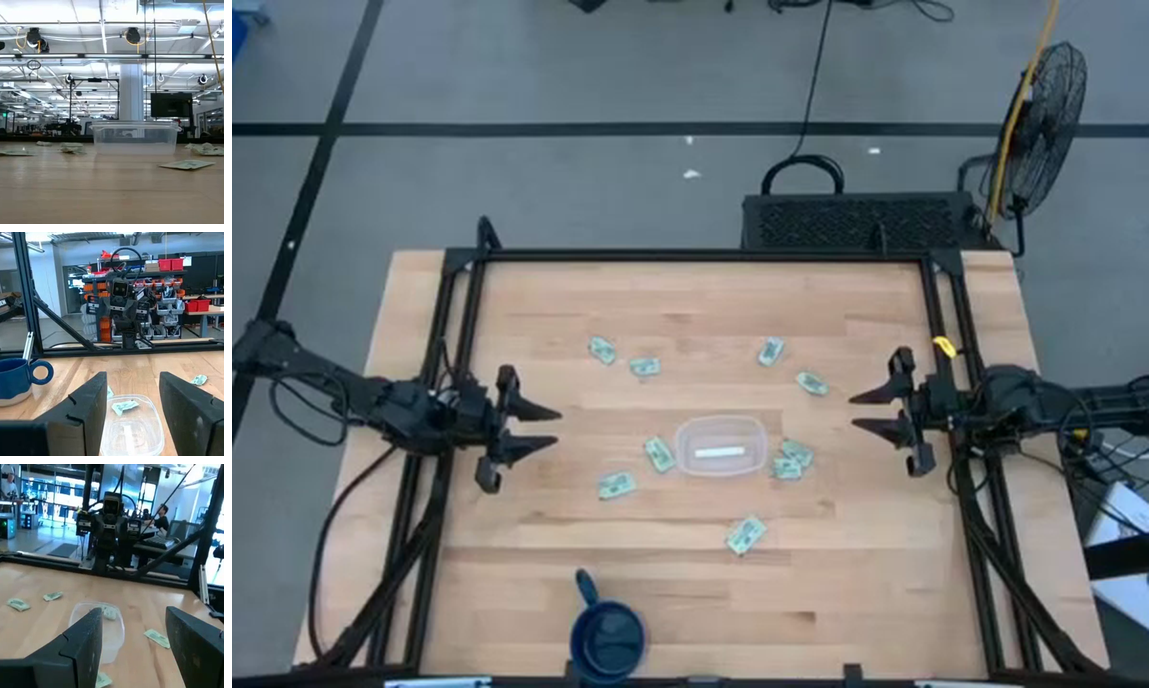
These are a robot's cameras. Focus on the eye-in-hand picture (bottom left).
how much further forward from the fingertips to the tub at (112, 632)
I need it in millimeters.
About 264 millimeters
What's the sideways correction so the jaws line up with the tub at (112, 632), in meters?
Left by 0.014 meters
